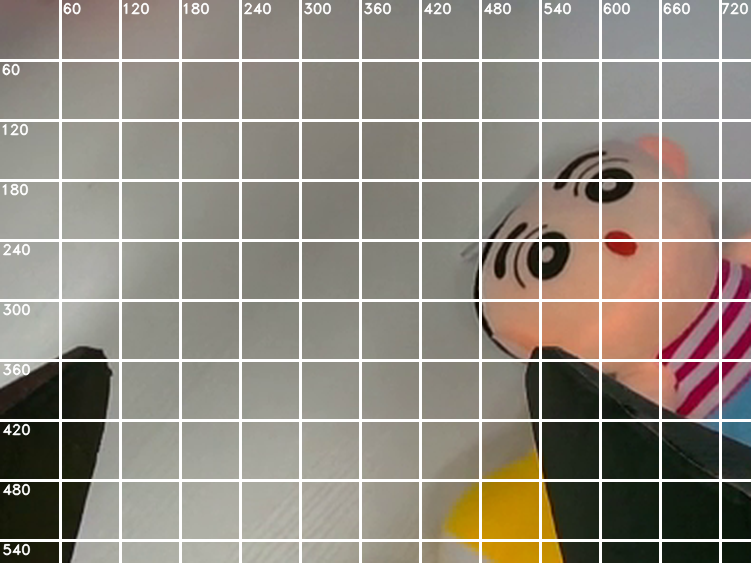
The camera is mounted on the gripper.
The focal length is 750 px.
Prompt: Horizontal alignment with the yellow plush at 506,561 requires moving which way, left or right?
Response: right

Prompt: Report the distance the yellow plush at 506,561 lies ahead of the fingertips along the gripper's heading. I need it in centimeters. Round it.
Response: 2 centimetres

